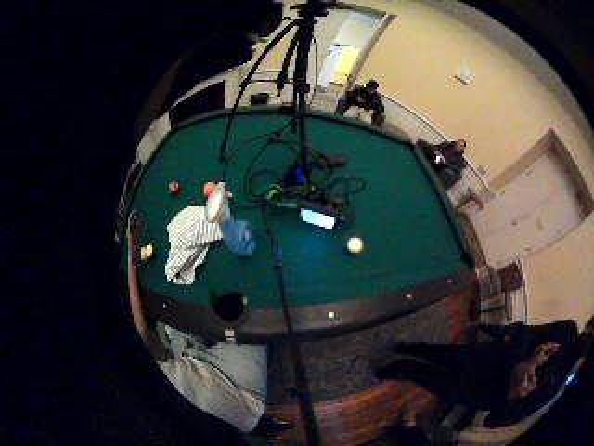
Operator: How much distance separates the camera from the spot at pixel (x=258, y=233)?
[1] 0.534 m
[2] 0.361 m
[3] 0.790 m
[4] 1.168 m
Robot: [2]
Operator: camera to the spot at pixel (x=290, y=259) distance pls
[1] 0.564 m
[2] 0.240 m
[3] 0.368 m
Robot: [3]
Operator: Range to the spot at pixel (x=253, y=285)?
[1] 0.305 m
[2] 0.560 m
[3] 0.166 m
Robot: [1]
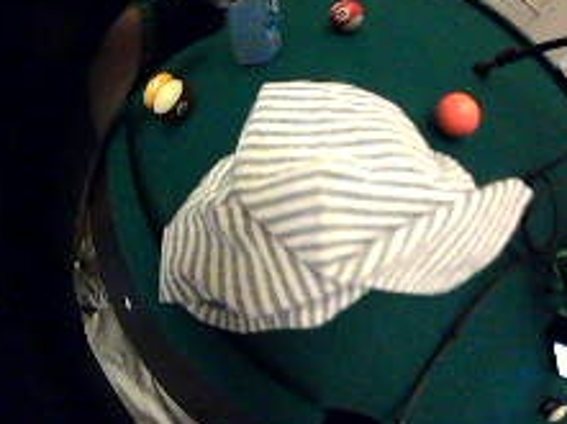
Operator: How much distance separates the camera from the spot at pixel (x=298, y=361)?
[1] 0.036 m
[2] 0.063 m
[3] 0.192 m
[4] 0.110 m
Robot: [3]
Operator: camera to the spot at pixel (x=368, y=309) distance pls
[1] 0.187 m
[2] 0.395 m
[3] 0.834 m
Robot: [1]
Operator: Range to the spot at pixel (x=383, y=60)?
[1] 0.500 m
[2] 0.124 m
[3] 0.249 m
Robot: [3]
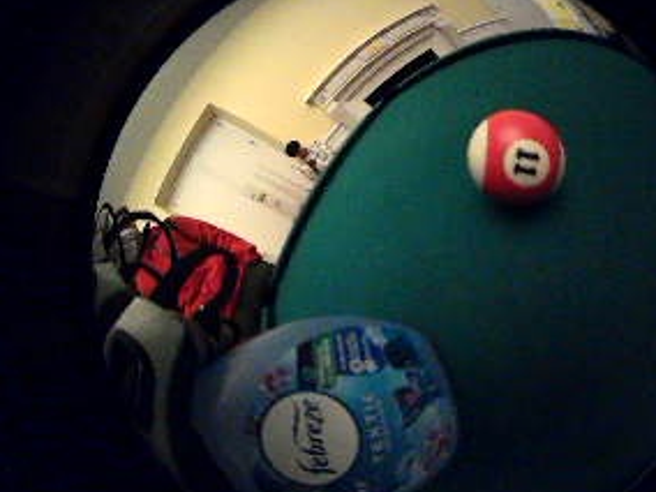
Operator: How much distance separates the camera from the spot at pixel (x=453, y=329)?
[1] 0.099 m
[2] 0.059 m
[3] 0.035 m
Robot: [1]
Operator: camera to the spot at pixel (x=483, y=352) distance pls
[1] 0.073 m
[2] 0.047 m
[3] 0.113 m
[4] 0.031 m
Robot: [1]
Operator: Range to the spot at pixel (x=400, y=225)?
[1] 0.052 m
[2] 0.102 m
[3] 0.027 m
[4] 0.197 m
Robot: [4]
